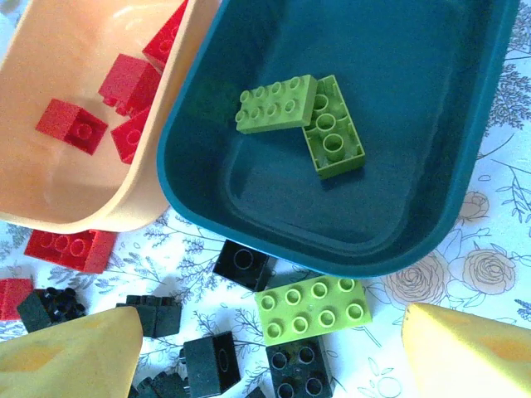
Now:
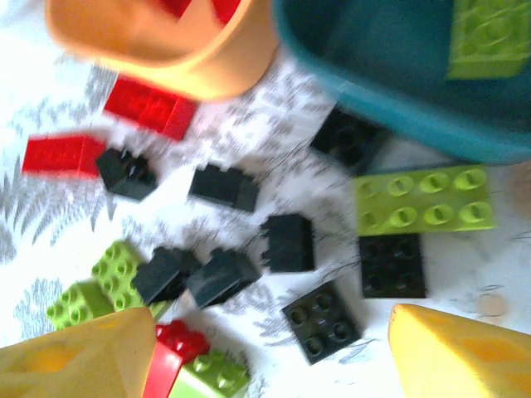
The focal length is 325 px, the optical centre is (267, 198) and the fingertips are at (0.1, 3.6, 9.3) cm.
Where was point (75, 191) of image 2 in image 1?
[2, 335]
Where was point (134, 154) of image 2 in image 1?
[60, 288]
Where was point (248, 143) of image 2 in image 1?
[167, 264]
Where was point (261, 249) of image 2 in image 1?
[184, 374]
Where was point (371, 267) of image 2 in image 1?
[280, 376]
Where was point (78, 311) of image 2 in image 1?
out of view
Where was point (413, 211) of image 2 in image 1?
[307, 318]
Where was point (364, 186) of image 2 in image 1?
[264, 300]
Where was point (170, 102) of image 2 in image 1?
[89, 237]
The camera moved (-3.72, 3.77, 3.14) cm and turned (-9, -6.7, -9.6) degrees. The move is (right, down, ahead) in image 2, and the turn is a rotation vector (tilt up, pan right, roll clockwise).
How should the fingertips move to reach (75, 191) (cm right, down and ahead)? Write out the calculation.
In image 1: (2, 335)
Lens distortion: small
With the camera's turn undone = (2, 335) rotated by (9, 6.7, 9.6) degrees = (56, 233)
Disparity in y = 233 − 191 = 42 px
Pixels from centre = 233 − 198 = 35 px
Depth = (focal length × move down − pixels from centre × move ahead) ÷ disparity = (325 × 3.77 − 35 × 3.14) ÷ 42 = (1225.25 − 109.9) ÷ 42 = 1115.35 ÷ 42 = 26.6 cm
Right of the camera ≈ -15.9 cm
Down from the camera ≈ -0.6 cm
Offset = (right, down, depth) − fingertips = (-15.9, -0.6, 26.6) − (0.1, 3.6, 9.3) = (-16.0, -4.2, 17.3) cm
Between the fingers? no
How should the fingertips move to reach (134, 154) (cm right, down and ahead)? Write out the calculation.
In image 1: (60, 288)
Lens distortion: small
With the camera's turn undone = (60, 288) rotated by (9, 6.7, 9.6) degrees = (107, 202)
Disparity in y = 202 − 154 = 48 px
Pixels from centre = 202 − 198 = 4 px
Depth = (focal length × move down − pixels from centre × move ahead) ÷ disparity = (325 × 3.77 − 4 × 3.14) ÷ 48 = (1225.25 − 12.56) ÷ 48 = 1212.69 ÷ 48 = 25.3 cm
Right of the camera = (x − centre x) × depth ÷ focal length = (134 − 267) × 25.3 ÷ 325 = -10.4 cm
Down from the camera = (y − centre y) × depth ÷ focal length = (154 − 198) × 25.3 ÷ 325 = -3.4 cm
Offset = (right, down, depth) − fingertips = (-10.4, -3.4, 25.3) − (0.1, 3.6, 9.3) = (-10.5, -7.0, 16.0) cm
Between the fingers? no
